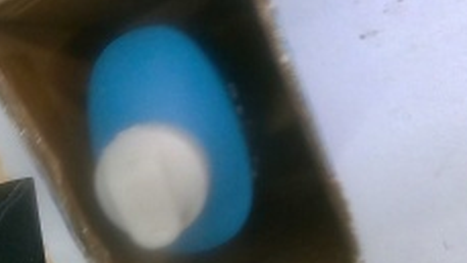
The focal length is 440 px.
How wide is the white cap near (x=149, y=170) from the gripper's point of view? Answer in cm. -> approx. 3.2 cm
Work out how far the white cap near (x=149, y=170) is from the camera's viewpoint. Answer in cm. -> approx. 12.1 cm
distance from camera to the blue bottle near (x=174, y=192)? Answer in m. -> approx. 0.122 m
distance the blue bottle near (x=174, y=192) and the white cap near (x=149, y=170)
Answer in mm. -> approx. 9 mm
